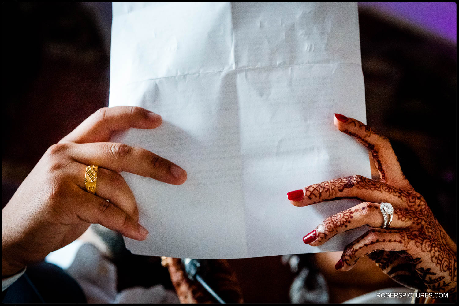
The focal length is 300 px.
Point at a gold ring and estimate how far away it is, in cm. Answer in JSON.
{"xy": [91, 178], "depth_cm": 24.3}
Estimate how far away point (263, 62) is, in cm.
26.6
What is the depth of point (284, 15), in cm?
27.2
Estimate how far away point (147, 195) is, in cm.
25.9
